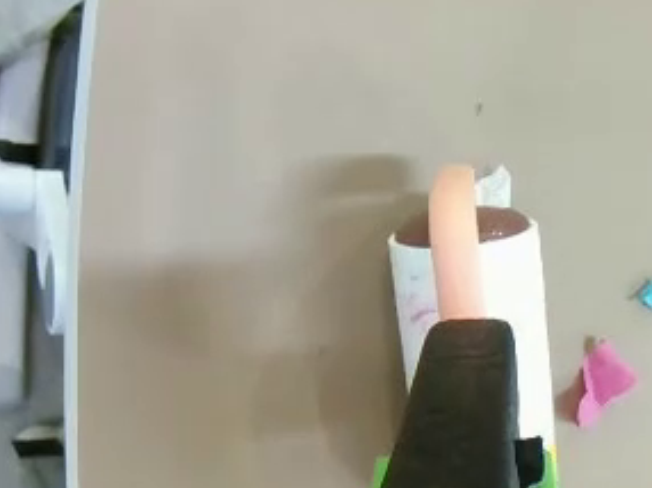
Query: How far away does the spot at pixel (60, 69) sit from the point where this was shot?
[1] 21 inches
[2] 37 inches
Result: [2]
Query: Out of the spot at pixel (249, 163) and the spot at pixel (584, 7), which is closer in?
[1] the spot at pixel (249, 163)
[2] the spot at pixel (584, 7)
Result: [1]
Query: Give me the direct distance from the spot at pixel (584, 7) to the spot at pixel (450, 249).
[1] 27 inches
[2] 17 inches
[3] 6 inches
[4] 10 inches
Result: [3]
